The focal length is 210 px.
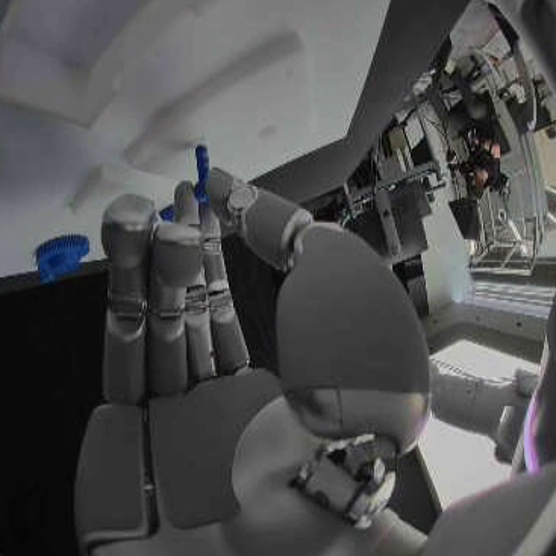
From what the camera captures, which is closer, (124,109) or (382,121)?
(124,109)

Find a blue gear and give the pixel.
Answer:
[62, 256]

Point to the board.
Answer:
(123, 14)

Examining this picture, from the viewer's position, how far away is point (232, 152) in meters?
0.151

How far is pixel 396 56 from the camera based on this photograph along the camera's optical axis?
0.100 m

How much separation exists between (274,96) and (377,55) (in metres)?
0.081

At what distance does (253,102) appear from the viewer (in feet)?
0.340

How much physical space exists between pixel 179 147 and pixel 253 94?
56 millimetres

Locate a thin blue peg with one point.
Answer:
(200, 170)

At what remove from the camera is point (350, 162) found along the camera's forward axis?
354mm

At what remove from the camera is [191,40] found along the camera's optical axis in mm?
51

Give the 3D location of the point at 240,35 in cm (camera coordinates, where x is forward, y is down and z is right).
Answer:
(5.8, -8.0, -1.3)

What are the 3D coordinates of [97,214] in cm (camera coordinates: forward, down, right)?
(13.4, -4.3, -16.4)

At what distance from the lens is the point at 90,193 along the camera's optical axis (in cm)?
10.1

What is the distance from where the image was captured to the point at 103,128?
6.5 cm

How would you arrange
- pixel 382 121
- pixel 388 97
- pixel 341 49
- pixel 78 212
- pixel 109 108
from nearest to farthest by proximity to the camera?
pixel 109 108
pixel 341 49
pixel 78 212
pixel 388 97
pixel 382 121

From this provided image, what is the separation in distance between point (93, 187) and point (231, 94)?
0.111m

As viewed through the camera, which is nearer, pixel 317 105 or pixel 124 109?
pixel 124 109

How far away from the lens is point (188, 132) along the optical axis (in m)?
0.102

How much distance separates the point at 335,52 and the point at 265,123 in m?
0.064
